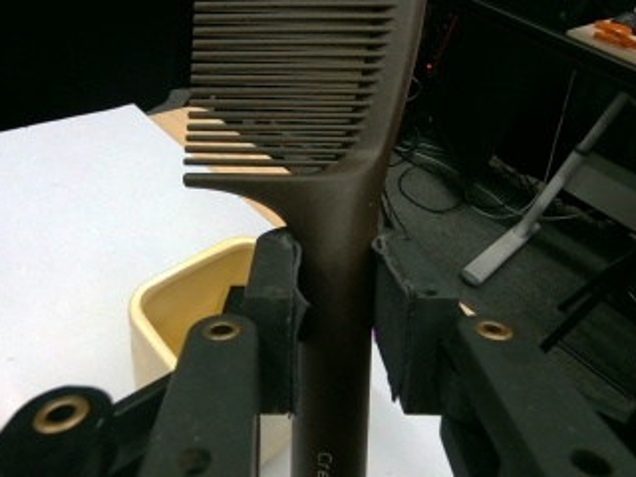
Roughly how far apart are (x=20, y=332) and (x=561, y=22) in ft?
4.401

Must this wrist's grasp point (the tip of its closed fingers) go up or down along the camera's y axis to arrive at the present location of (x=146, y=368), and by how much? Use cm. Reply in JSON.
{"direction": "down", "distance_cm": 5.3}

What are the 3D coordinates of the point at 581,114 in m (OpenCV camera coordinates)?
(0.878, -0.416, 1.476)

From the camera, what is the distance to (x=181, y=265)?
0.207 metres

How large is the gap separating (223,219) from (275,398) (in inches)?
13.29

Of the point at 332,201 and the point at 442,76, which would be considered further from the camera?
the point at 442,76

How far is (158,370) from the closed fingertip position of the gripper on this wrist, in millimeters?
111

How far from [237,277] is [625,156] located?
147.6 centimetres

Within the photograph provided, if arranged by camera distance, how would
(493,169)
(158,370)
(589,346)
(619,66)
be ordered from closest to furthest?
(158,370), (619,66), (589,346), (493,169)

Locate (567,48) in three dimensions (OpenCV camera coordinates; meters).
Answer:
(0.447, -0.341, 0.791)

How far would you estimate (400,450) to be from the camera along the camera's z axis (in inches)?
11.00

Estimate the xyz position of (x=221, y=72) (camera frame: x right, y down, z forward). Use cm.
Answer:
(-2.0, -3.4, 8.6)

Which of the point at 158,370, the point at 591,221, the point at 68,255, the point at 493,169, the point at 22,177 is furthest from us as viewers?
the point at 493,169

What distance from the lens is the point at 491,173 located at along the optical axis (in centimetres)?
184.1

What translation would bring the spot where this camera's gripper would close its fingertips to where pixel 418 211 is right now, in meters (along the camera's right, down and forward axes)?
(0.357, -0.104, 1.469)

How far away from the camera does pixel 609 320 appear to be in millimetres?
1376

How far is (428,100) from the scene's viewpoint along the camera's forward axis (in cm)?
186.4

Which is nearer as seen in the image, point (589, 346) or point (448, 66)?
point (589, 346)

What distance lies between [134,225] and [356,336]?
0.325 metres

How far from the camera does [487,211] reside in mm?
1666

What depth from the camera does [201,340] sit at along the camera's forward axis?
0.209 feet

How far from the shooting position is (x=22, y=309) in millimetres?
287

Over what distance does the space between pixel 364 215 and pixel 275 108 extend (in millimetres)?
28

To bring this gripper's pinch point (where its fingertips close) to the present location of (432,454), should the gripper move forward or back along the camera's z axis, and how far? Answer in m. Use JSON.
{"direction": "forward", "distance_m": 0.170}

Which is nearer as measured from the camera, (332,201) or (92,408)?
(92,408)

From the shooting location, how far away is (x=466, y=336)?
0.218 ft

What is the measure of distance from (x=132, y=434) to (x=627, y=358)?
1.566m
